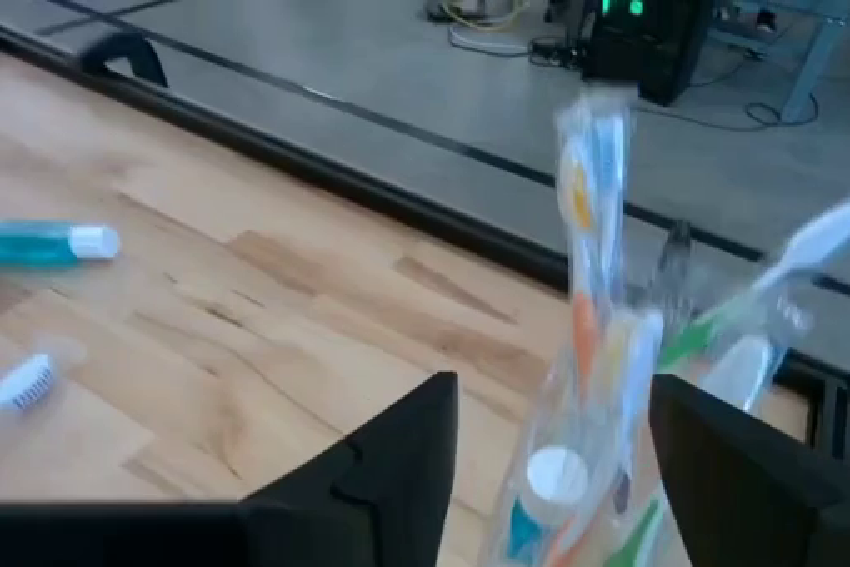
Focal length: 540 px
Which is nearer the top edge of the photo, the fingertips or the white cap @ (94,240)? the white cap @ (94,240)
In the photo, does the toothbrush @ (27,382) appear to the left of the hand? yes
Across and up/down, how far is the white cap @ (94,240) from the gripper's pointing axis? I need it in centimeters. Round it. left 29 cm, then down 3 cm
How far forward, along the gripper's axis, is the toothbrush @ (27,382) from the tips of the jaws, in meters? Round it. 0.16 m
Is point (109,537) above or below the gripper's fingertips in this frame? below
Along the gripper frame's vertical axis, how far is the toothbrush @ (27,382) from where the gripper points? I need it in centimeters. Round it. down 9 cm
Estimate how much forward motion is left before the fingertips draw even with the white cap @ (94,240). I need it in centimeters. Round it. 26 cm
